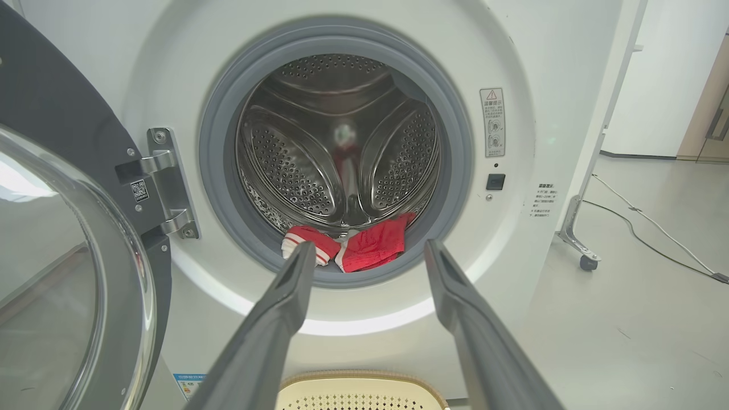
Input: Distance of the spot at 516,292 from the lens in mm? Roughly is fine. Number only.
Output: 406
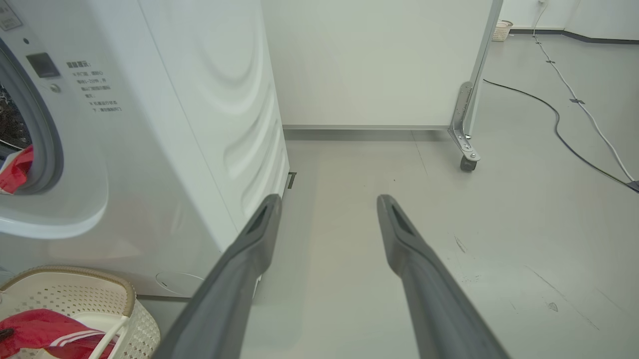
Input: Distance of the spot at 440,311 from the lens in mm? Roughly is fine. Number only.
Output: 61
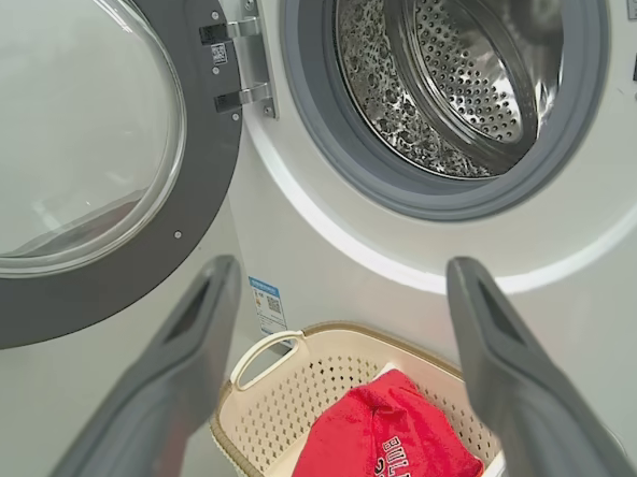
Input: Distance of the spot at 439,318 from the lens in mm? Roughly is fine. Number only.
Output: 569
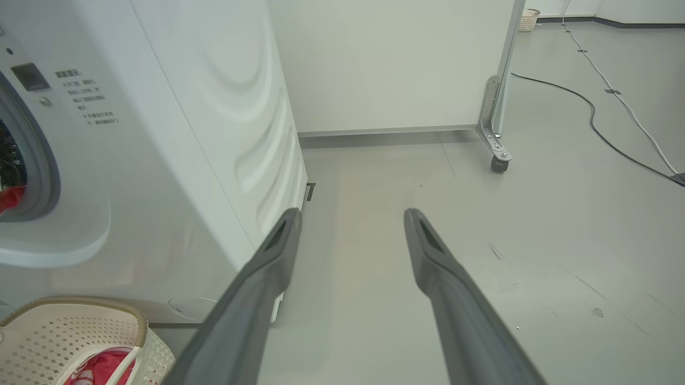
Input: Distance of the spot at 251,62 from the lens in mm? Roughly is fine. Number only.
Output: 432
